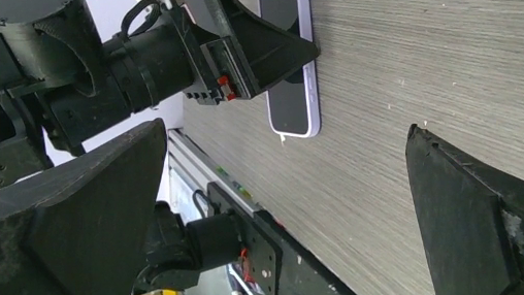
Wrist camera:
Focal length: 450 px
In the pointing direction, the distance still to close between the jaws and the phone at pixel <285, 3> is 9.6 inches.
